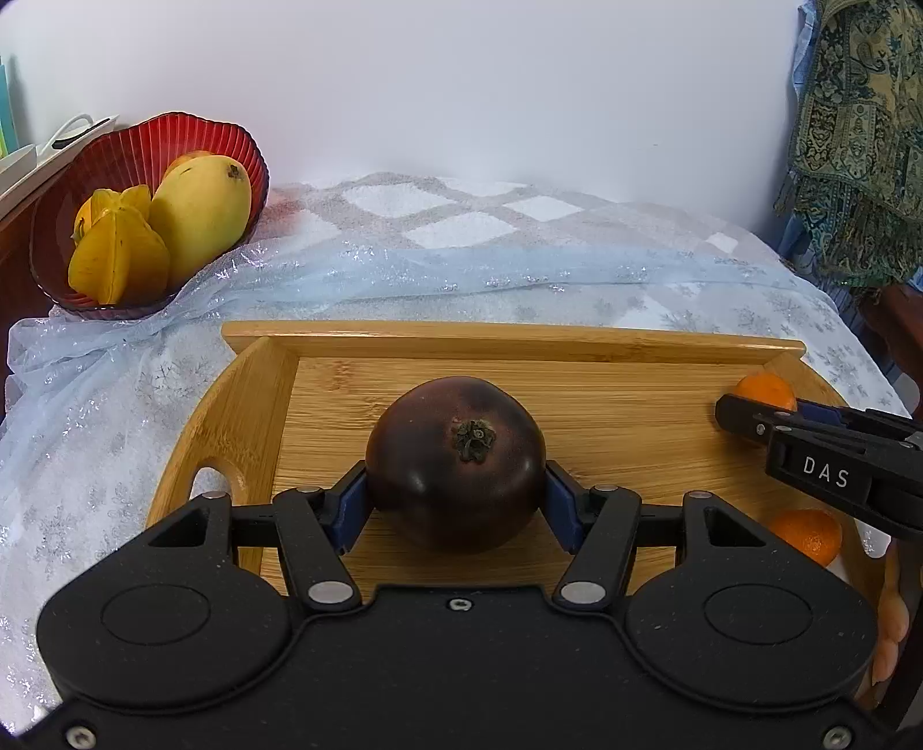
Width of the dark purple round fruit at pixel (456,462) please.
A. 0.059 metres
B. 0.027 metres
A. 0.059 metres
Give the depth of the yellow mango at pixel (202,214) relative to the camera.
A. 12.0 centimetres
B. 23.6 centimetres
B. 23.6 centimetres
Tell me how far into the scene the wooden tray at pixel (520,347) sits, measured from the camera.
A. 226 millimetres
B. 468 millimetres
A. 226 millimetres
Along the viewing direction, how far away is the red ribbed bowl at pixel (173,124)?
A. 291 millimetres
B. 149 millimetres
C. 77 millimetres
A. 291 millimetres
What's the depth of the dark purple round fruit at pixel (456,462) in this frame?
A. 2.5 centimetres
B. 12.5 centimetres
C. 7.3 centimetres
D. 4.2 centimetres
B. 12.5 centimetres
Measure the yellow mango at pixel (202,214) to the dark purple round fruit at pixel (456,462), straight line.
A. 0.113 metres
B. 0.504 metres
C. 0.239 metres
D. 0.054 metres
C. 0.239 metres
